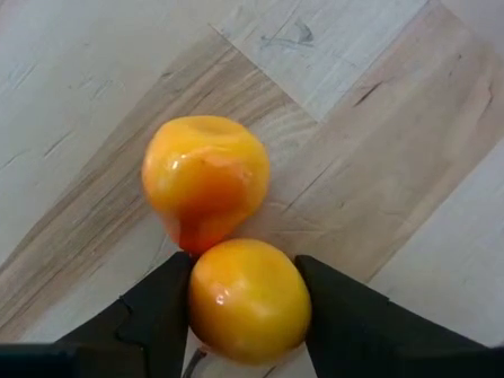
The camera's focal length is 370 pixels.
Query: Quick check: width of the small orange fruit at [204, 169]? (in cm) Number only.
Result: 2.7
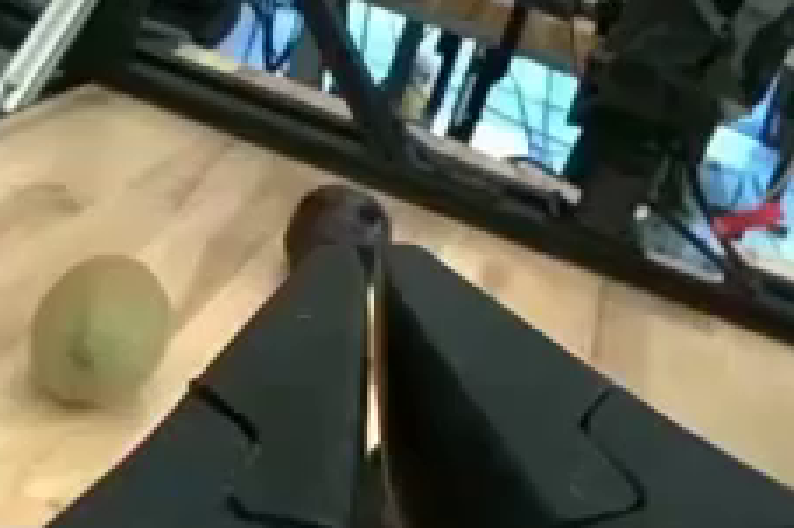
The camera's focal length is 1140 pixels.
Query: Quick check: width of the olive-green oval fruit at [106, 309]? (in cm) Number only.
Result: 5.3
